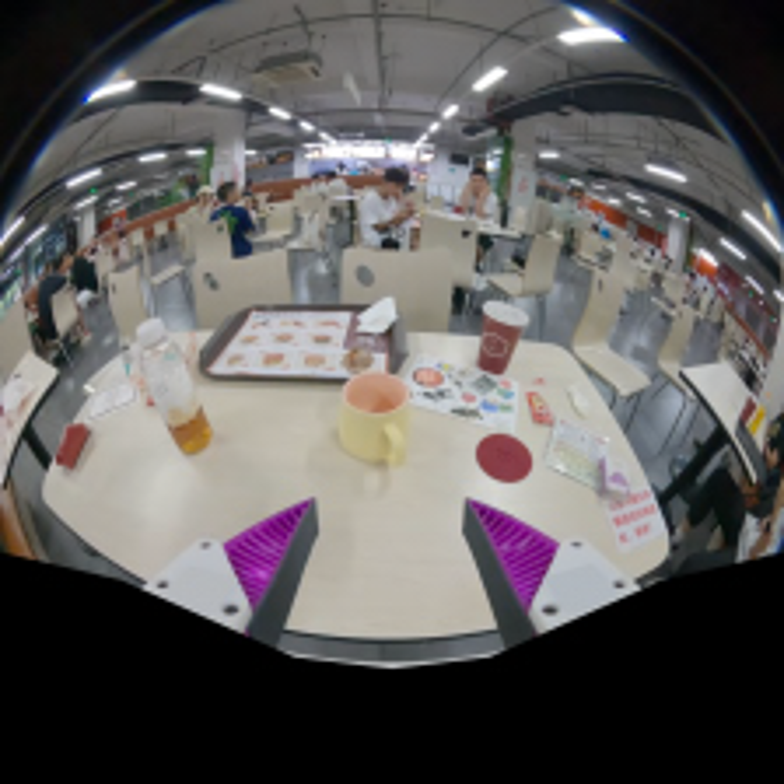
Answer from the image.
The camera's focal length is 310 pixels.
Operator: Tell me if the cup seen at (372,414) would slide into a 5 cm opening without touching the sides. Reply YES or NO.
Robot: NO.
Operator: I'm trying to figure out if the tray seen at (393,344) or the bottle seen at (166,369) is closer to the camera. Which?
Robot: Of the bottle seen at (166,369) and the tray seen at (393,344), the one nearer the lens is the bottle.
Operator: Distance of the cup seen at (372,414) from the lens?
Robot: The picture puts the cup seen at (372,414) at a depth of 35.5 cm.
